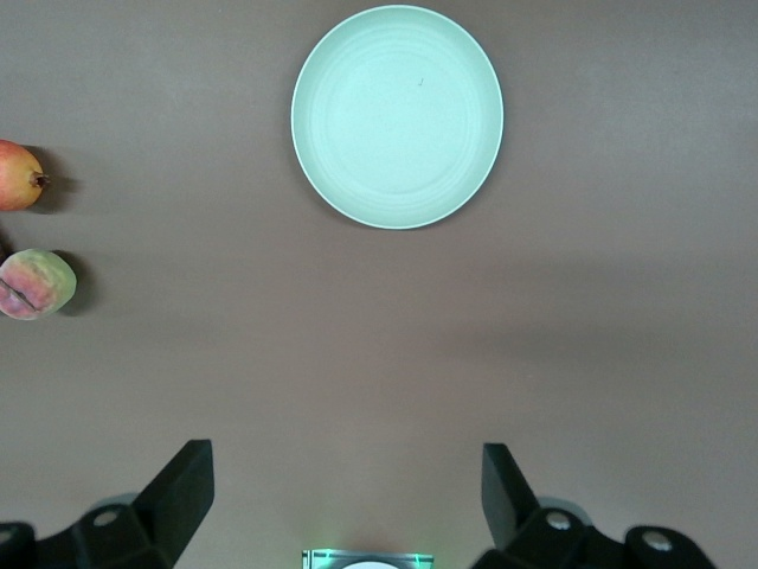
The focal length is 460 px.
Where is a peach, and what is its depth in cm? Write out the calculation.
Pixel: (38, 281)
Edges: (38, 249), (38, 318)
Size in pixels = 318 - 249 = 69 px
Real size ≈ 7.8 cm
Depth = focal length × real size / size in pixels = 460 × 7.8 / 69 = 52.0 cm
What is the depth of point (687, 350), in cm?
58.3
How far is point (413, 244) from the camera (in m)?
0.55
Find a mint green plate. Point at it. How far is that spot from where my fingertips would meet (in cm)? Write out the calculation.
Where the fingertips would meet: at (351, 453), depth ≈ 16.4 cm
Mint green plate: at (398, 100), depth ≈ 49.9 cm
Forward = object depth - fingertip depth = 49.9 - 16.4 = 33.5 cm
Right of the fingertips ≈ 2.9 cm
Down from the fingertips ≈ -26.3 cm
Distance = √(forward² + right² + down²) = √(33.5² + 2.9² + (-26.3)²) = 42.7 cm
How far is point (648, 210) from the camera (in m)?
0.53
